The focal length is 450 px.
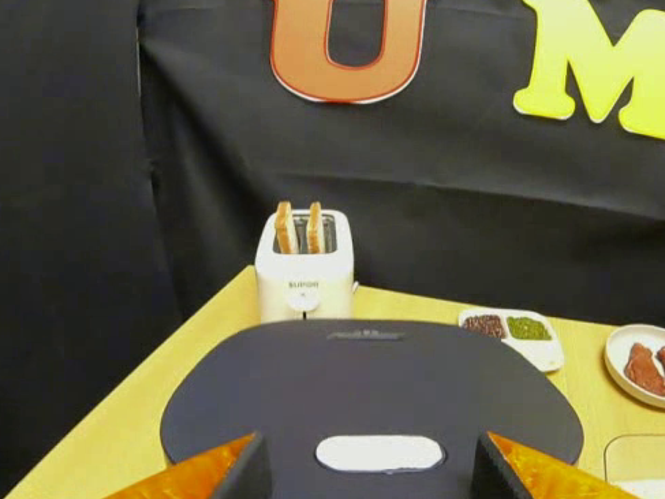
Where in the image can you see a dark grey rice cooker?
(368, 412)

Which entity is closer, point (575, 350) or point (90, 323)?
point (575, 350)

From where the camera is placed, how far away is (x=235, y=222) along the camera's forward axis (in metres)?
0.843

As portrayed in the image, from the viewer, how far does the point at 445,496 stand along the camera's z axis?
12.6 cm

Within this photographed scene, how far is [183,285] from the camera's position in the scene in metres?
0.932

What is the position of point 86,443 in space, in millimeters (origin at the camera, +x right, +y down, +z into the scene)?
(-284, 238, 386)

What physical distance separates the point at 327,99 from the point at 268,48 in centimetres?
15.6

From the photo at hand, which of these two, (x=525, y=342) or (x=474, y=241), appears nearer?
(x=525, y=342)

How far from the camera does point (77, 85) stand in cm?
63.6

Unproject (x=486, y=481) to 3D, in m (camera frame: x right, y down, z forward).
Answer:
(0.048, 0.087, 0.117)

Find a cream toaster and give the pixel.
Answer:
(305,268)

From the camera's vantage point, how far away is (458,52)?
24.73 inches

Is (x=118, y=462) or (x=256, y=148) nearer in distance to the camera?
(x=118, y=462)

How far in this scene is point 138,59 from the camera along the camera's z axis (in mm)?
728

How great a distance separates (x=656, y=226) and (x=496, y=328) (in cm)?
39.2

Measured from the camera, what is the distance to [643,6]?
1.650 feet

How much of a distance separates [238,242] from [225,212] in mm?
73

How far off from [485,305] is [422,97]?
43.5 cm

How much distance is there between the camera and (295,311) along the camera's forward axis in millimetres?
484
